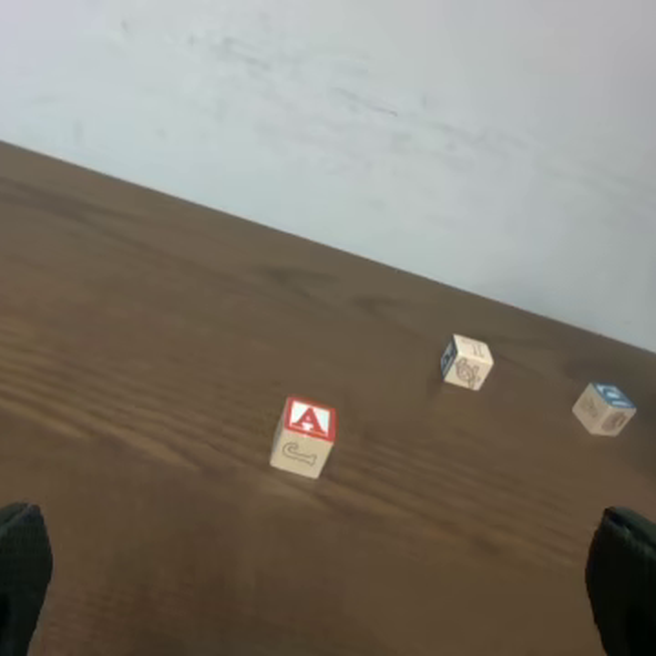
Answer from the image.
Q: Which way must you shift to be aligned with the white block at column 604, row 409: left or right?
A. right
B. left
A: A.
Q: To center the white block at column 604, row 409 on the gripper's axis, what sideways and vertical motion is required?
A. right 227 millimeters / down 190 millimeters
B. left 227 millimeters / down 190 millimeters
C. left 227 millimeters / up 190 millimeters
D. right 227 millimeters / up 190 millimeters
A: A.
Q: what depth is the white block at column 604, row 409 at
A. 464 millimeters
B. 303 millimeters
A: A.
